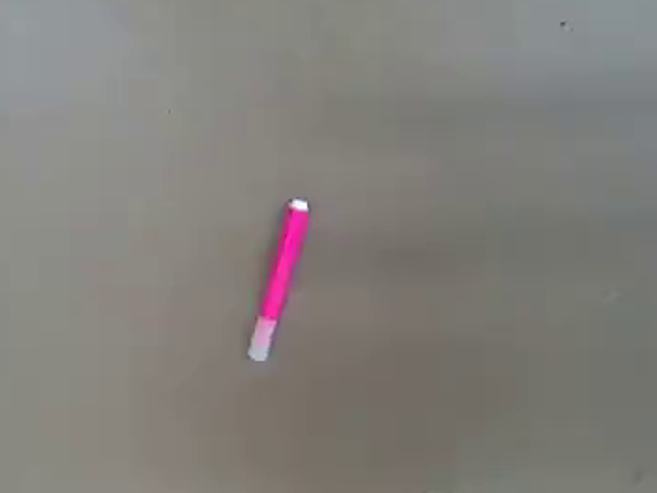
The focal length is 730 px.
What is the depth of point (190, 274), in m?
0.571
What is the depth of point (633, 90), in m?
0.548
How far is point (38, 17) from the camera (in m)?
0.517
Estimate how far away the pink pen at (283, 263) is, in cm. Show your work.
Physical size: about 13.3 cm
Opposite edges: (258, 359), (301, 199)
Apparent size = sqrt((301 - 258)^2 + (359 - 199)^2) = 166 px
Distance from the camera = focal length * physical size / apparent size = 730 * 13.3 / 166 = 58.5 cm
